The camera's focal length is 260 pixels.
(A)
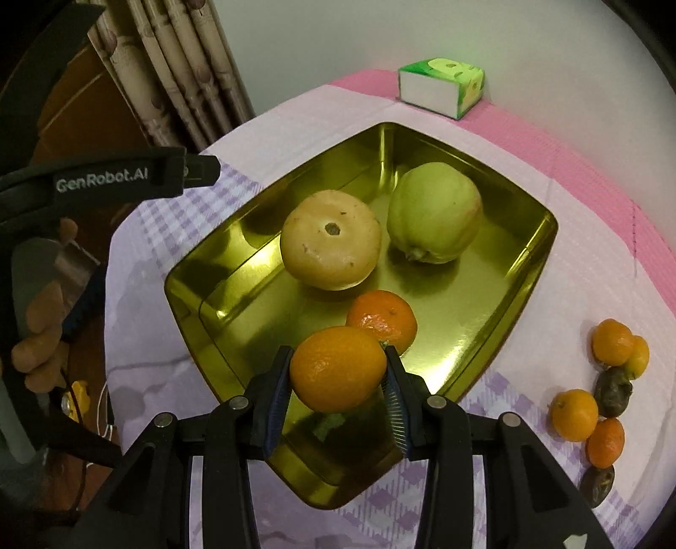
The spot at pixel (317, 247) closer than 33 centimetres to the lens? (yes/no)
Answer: Yes
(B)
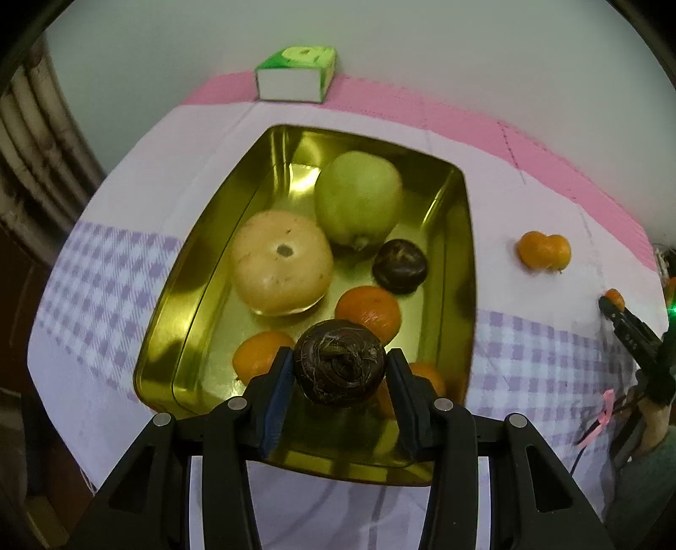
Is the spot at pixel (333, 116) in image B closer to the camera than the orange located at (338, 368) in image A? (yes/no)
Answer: No
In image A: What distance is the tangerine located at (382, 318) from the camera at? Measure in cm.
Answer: 13.7
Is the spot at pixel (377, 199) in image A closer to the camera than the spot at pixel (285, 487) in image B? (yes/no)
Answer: No
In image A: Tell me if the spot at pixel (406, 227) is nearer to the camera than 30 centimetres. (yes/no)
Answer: Yes
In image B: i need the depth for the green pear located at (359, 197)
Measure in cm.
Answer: 15.6
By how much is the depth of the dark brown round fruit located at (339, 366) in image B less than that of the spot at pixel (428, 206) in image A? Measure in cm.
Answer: 4.1
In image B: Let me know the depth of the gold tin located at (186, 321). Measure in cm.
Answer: 15.4
